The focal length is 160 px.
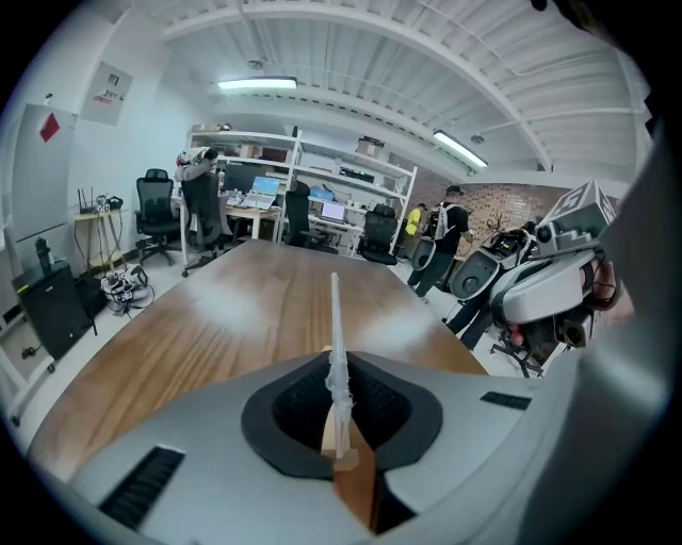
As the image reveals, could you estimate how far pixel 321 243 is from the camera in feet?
6.699

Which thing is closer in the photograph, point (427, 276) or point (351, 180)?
point (427, 276)

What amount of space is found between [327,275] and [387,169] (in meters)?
2.834

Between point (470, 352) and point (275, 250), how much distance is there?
0.615 meters

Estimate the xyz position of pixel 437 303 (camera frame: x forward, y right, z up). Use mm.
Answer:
(2368, 1636, -574)

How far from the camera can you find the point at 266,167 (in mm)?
2194

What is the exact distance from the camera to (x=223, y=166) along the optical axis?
227.2 cm

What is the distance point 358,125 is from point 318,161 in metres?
1.221

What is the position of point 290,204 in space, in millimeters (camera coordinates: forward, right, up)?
(1475, -458, 625)

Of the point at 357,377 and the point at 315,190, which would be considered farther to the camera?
the point at 315,190

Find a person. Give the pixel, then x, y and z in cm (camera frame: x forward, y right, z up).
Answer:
(441, 230), at (168.7, 122.9, 45.7)

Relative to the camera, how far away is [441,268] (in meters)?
1.892

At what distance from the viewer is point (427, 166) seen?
3047 millimetres

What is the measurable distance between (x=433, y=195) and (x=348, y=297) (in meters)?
5.295

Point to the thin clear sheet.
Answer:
(338,362)

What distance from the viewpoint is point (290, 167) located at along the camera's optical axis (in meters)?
2.108

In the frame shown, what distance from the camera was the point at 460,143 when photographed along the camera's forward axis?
68.73 inches

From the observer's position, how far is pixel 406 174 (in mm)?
2348

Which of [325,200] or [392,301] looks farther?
[325,200]
